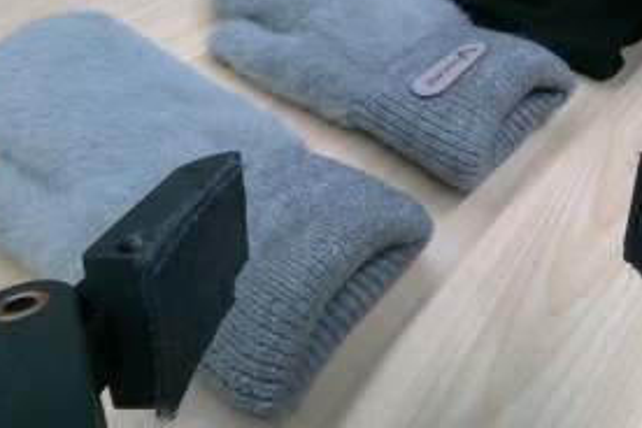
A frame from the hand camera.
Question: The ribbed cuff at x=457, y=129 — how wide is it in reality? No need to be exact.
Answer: 7 centimeters

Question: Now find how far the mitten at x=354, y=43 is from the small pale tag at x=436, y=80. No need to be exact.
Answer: 5 centimeters

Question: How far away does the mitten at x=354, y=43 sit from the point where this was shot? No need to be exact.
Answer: 23 centimeters

